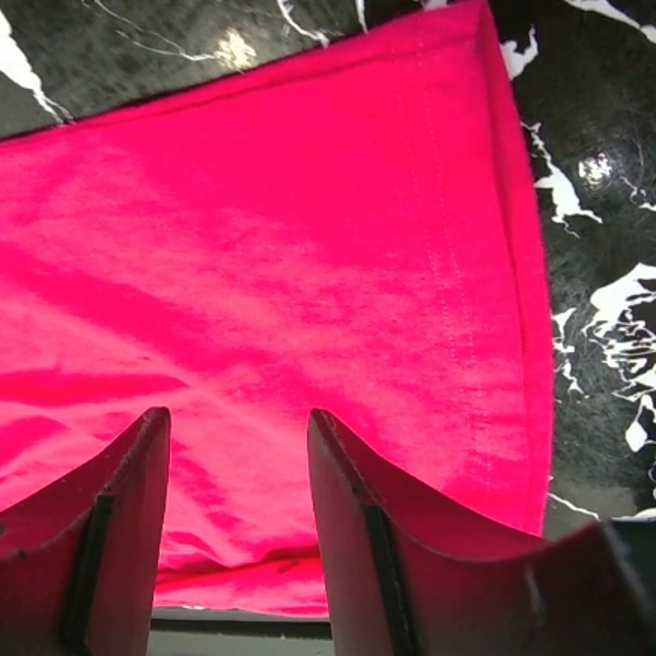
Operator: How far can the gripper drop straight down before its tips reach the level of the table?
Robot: ~70 mm
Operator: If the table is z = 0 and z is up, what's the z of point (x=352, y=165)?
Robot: ~0 mm
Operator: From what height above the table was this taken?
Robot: ~157 mm
